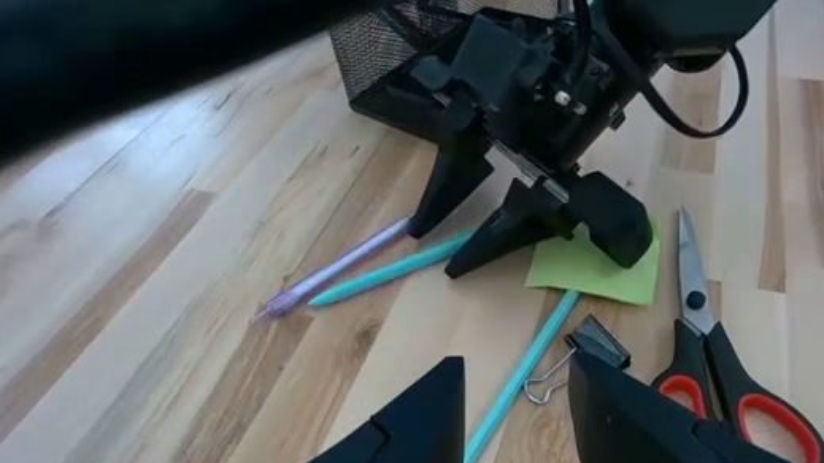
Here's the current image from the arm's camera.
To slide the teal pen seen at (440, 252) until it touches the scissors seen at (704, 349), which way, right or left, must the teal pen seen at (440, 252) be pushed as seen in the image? Right
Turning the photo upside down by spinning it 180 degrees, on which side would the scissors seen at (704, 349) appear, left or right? Left
